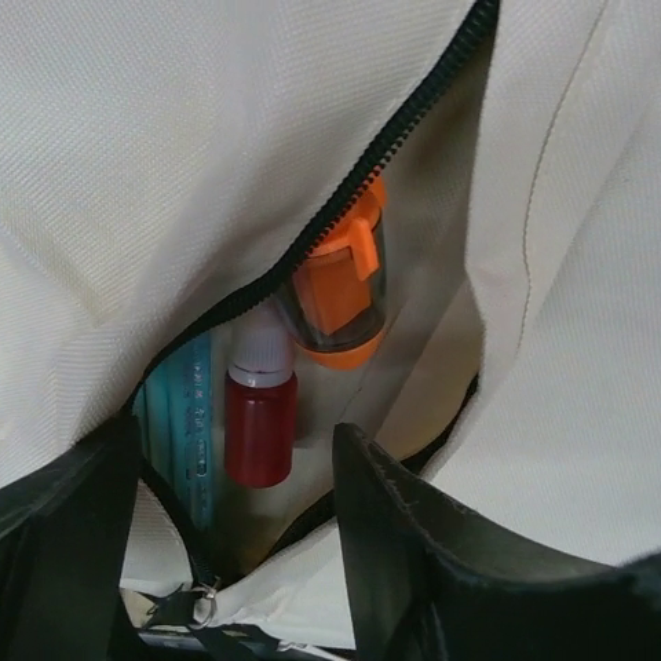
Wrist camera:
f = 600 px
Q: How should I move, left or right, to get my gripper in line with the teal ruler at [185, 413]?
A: left
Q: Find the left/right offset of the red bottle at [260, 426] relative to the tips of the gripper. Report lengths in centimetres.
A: 0.6 to the right
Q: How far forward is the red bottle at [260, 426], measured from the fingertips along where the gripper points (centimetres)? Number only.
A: 0.8
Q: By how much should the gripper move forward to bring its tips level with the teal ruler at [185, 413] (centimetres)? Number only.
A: 1.4
